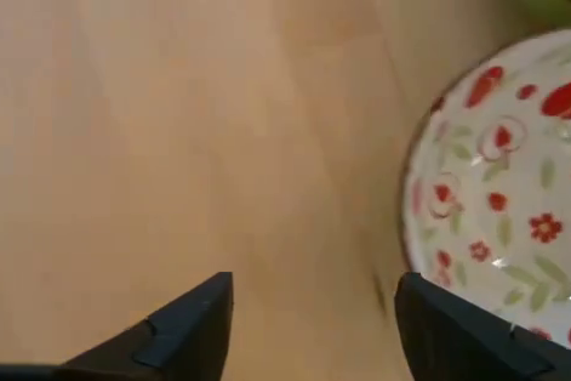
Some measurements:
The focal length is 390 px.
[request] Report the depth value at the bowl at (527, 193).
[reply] ~17.4 centimetres
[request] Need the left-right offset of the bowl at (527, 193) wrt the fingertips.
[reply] right by 10.5 centimetres
